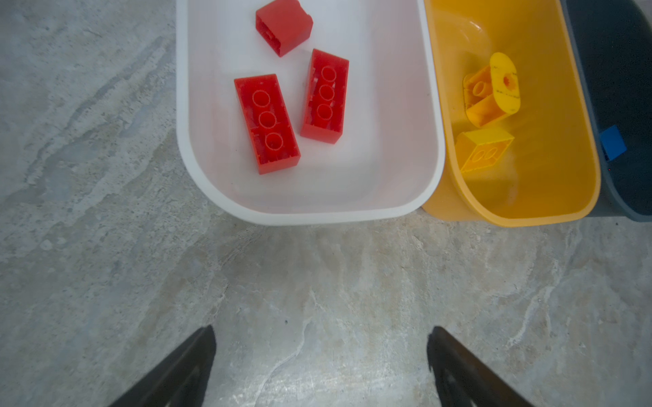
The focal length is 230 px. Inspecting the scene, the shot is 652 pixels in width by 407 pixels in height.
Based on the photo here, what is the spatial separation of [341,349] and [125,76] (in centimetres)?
25.7

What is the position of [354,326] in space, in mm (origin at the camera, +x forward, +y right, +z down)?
(189, 27, 91)

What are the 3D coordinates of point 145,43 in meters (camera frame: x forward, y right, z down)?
(0.178, -0.137, -0.121)

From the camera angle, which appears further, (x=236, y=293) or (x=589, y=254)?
(x=589, y=254)

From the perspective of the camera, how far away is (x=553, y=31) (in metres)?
0.224

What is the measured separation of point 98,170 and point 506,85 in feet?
1.197

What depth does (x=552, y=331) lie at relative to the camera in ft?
0.807

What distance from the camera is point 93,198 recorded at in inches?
6.08

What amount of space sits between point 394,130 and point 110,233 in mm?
225

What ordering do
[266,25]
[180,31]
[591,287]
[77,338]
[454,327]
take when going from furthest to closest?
[591,287], [454,327], [266,25], [77,338], [180,31]

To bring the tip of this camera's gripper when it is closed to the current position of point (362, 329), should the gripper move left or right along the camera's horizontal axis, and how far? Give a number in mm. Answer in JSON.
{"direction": "right", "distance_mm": 35}

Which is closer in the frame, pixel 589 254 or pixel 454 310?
pixel 454 310

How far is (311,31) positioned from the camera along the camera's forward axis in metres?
0.215

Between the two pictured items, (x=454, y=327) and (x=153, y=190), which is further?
(x=454, y=327)

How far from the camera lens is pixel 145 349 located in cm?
15.0

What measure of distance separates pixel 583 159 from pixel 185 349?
324 mm

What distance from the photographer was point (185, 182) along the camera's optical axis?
0.561 ft

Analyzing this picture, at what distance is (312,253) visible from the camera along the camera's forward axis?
189mm

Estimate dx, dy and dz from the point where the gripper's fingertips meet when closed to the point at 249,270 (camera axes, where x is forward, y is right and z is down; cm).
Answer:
(8.0, -5.4, -0.7)

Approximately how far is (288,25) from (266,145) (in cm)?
10.6

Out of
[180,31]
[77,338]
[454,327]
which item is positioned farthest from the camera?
[454,327]

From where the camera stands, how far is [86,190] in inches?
6.07

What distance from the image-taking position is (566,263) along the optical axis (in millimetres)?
267

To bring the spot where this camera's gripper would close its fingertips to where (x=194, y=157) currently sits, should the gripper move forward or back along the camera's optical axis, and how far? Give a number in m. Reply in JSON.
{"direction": "forward", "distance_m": 0.019}

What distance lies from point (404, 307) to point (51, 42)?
0.330m

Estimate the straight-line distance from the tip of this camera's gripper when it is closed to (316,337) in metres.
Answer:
0.097

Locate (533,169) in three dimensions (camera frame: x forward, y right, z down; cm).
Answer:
(24.2, 22.5, -3.9)
